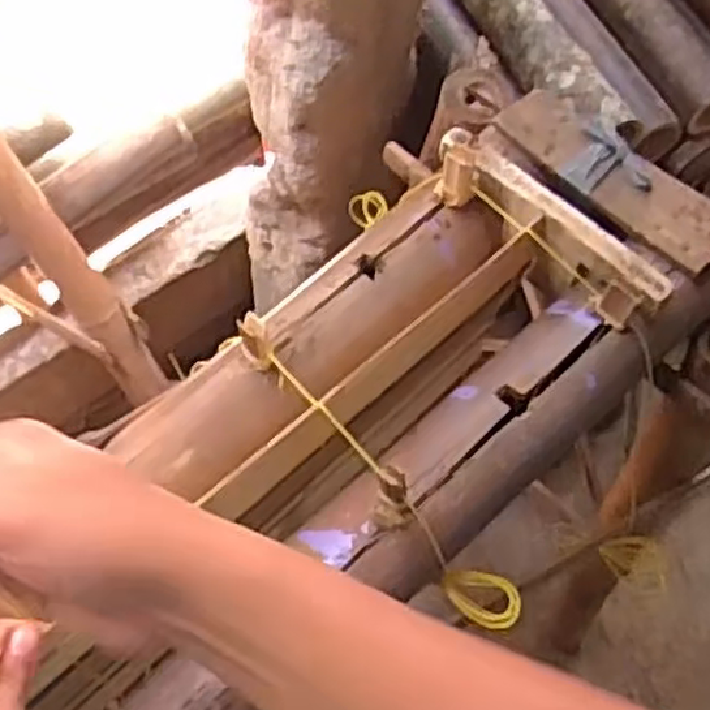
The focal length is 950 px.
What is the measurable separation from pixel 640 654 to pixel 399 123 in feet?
3.02

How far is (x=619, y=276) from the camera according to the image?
0.60m

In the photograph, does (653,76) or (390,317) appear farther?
(653,76)

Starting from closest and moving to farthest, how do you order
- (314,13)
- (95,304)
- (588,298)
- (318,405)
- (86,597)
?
(86,597)
(318,405)
(588,298)
(314,13)
(95,304)

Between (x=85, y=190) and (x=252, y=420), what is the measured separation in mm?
733

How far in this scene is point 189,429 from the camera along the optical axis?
58.6 cm

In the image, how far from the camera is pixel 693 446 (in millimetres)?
777

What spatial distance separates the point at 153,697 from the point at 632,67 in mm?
747

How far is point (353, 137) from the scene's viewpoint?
101.8cm

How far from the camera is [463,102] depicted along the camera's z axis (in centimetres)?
74.2

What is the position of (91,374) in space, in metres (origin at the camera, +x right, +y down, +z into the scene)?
(-0.345, 0.025, 1.258)

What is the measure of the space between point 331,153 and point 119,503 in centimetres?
71.6

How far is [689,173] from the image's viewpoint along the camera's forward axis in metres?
0.99

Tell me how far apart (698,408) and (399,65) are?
0.49m

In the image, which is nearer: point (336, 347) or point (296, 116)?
point (336, 347)

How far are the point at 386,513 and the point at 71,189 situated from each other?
2.657 ft

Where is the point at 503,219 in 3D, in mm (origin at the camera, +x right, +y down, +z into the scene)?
(104, -95, 660)

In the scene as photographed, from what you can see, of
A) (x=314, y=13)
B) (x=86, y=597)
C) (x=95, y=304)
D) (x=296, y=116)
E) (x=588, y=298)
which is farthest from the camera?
(x=95, y=304)

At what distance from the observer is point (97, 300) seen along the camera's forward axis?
3.775 feet

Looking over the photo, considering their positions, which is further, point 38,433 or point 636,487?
point 636,487

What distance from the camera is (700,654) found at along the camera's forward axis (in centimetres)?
155.5

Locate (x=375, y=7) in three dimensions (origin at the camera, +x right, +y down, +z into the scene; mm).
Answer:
(19, -323, 862)

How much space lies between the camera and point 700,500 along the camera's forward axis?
1.58m
